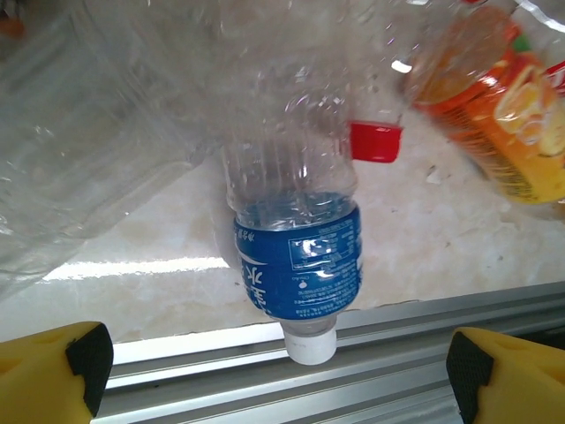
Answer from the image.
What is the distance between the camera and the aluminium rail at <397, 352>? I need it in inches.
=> 11.3 in
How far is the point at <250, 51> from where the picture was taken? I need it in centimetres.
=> 18.1 cm
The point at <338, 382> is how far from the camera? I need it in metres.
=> 0.268 m
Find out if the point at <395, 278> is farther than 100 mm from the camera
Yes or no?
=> Yes
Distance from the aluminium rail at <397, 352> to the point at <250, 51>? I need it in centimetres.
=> 25.4 cm
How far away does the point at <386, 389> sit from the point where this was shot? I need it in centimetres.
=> 29.2 cm
